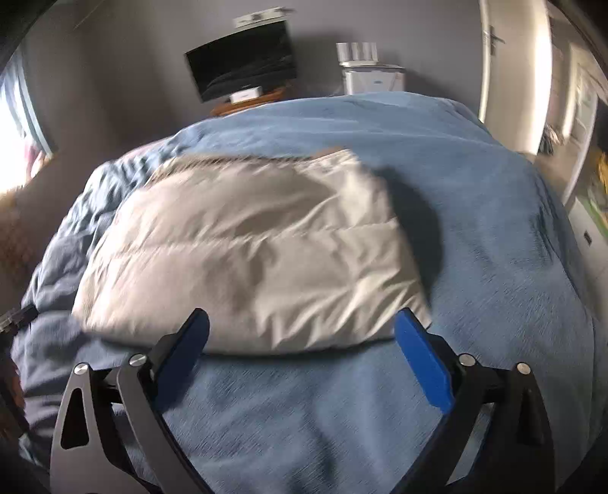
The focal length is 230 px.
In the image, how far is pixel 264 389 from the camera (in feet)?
0.67

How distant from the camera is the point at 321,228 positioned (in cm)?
25.5

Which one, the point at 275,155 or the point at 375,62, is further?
the point at 375,62

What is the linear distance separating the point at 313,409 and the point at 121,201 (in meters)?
0.72

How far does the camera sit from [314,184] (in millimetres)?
307

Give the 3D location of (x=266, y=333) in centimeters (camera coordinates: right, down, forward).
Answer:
(-3.6, 8.1, 21.3)

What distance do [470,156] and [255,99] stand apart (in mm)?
1306

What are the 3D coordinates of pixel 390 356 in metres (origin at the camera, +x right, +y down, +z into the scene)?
(0.081, 0.101, 0.193)

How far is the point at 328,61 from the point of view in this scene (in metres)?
1.23

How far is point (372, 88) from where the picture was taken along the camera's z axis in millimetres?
1206

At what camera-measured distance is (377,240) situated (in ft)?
0.76

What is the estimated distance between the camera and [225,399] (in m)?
0.20

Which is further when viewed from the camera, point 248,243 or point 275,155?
point 275,155

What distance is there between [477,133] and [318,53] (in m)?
1.32

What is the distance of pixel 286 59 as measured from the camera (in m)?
1.15

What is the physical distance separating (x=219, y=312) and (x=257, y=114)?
0.60m

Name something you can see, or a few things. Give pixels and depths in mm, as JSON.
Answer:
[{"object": "blue blanket", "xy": [494, 213], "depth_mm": 263}]

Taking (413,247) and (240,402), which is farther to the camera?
(413,247)
